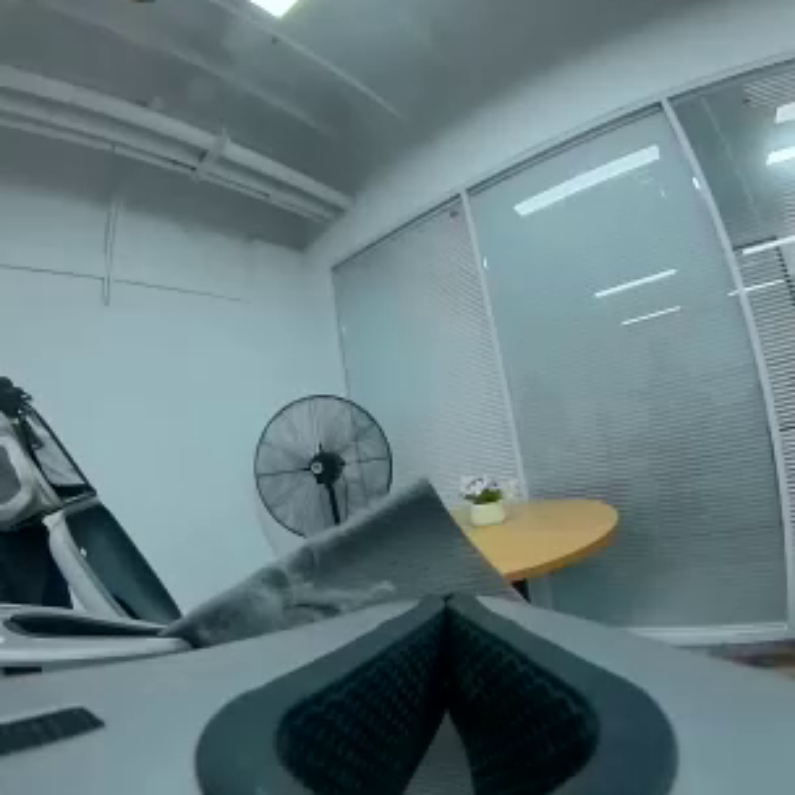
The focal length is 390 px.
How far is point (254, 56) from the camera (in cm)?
179.8
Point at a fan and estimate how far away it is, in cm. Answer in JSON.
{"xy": [325, 458], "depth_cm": 208.2}
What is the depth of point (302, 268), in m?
2.623
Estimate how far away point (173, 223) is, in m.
1.917
